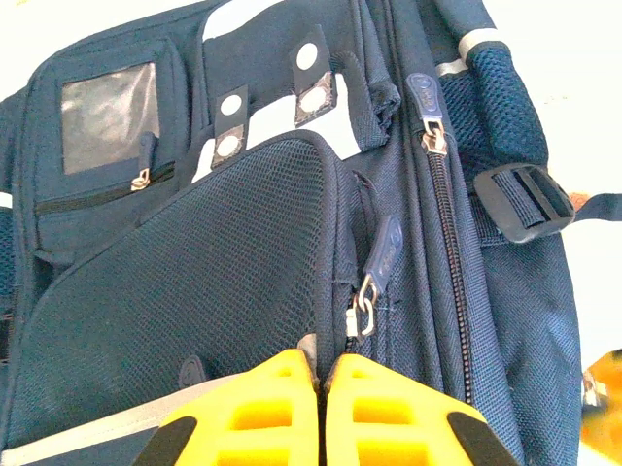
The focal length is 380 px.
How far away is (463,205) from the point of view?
14.2 centimetres

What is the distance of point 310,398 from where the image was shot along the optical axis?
68 millimetres

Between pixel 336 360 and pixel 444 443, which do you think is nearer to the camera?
pixel 444 443

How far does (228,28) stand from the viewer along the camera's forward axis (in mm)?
269

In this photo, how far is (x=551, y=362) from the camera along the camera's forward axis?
14.0 cm

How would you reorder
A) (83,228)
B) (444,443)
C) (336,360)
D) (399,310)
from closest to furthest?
(444,443)
(336,360)
(399,310)
(83,228)

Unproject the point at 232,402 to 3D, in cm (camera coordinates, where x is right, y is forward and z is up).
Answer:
(-1.5, 6.9, -3.1)

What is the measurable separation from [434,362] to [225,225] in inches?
3.34

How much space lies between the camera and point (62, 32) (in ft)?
1.190

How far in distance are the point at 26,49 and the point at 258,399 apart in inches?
17.39

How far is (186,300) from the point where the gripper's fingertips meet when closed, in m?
0.072

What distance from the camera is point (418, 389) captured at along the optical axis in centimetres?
7.1

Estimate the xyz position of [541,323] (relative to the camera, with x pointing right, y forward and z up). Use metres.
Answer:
(0.088, 0.145, -0.035)

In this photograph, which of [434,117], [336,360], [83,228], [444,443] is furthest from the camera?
[83,228]

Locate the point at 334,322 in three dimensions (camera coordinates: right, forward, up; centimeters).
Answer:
(0.5, 9.5, -2.2)

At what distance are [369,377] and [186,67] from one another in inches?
10.90

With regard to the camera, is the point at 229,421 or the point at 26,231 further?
the point at 26,231

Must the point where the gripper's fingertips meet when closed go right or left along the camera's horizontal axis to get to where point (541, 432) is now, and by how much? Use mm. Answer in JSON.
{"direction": "right", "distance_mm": 77}

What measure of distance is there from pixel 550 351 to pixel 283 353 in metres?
0.111

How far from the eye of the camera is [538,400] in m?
0.134

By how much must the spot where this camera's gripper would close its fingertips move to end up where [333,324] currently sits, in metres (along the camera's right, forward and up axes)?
(0.003, 0.001, 0.012)

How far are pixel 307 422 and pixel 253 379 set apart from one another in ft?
0.062

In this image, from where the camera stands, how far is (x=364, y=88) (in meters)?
0.172

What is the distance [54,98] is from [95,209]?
0.095m

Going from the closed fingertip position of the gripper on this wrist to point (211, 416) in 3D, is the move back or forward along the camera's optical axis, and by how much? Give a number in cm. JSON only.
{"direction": "back", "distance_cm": 3.0}

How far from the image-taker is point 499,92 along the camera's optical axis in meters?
0.177
